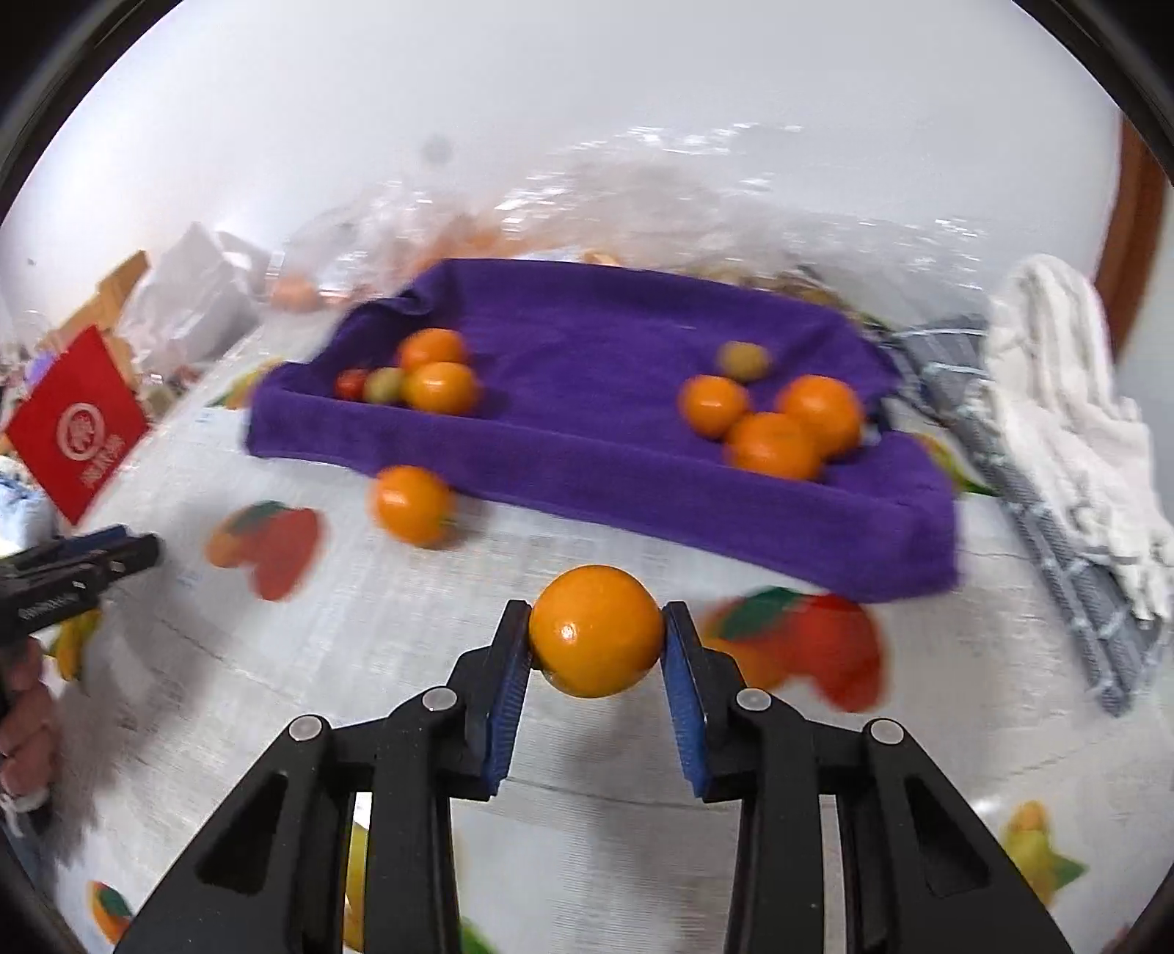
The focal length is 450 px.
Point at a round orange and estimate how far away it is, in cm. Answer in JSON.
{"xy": [596, 627], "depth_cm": 10.0}
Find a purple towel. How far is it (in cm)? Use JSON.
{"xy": [585, 356], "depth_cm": 27.6}
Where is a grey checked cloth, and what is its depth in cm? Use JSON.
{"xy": [939, 356], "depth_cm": 25.2}
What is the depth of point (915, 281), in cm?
26.0
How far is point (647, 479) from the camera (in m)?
0.170
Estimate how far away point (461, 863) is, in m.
0.100
